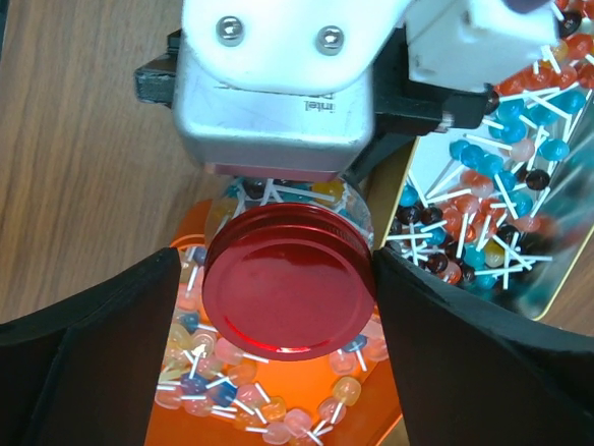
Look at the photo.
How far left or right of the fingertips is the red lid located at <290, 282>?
Right: 0.6 centimetres.
